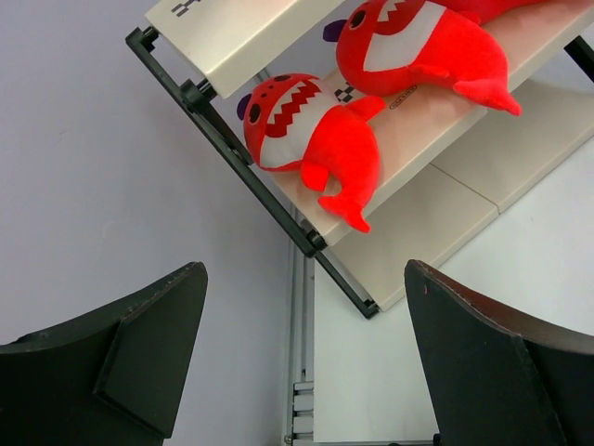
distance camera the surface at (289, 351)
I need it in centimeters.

62.0 centimeters

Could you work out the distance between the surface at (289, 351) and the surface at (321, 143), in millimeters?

389 millimeters

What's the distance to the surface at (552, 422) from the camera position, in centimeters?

6.3 centimeters

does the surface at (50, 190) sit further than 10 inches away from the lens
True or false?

True

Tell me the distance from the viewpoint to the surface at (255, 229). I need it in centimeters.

65.9 centimeters

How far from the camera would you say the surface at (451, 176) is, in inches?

23.5 inches

